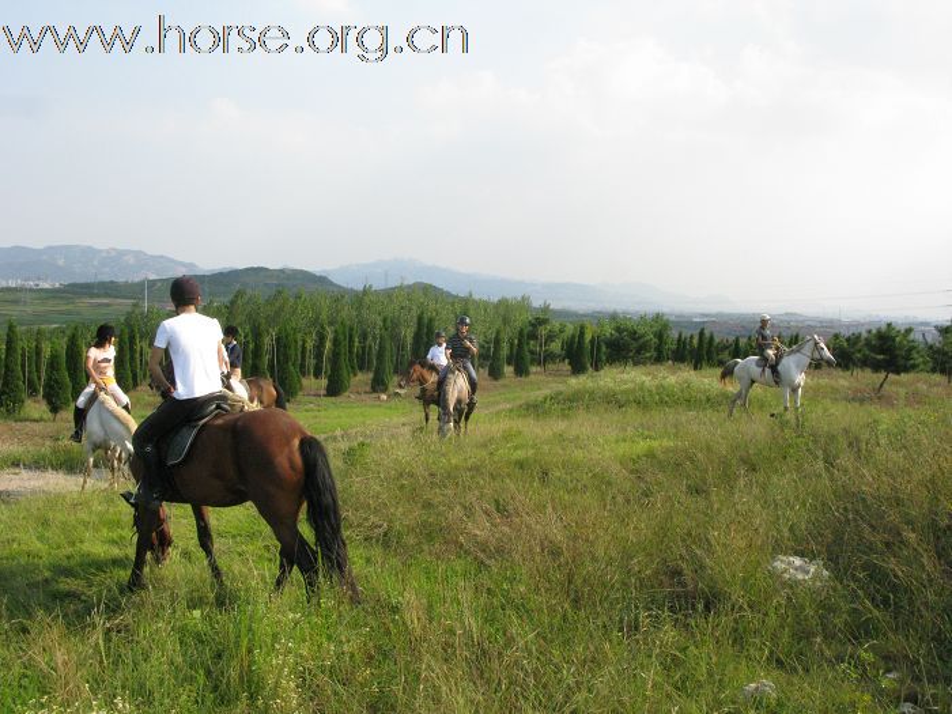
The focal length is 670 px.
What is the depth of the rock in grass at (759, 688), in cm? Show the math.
Edge pixels: (742, 689), (775, 688)
True span ≈ 17.7 cm
Span in the image = √((775 − 742)² + (689 − 688)²) = 33 px
Distance = focal length × true span / span in the image = 670 × 17.7 / 33 = 359.4 cm
